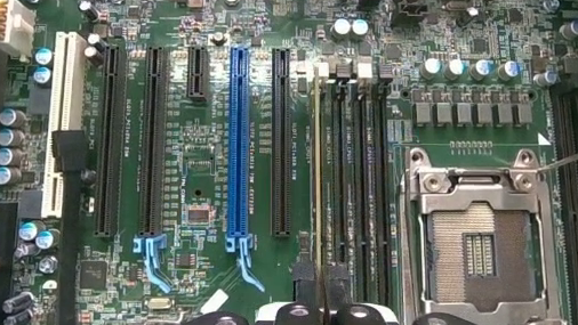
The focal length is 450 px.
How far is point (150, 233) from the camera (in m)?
0.203
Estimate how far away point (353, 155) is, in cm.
22.0
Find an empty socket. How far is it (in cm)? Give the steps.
Pixel: (474, 253)
Edges: (425, 248), (554, 243)
Apparent size = √((554 - 425)² + (248 - 243)²) = 129 px
Physical size ≈ 6.5 cm
Depth = focal length · physical size / apparent size = 450 · 6.5 / 129 = 22.7 cm
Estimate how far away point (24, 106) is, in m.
0.217
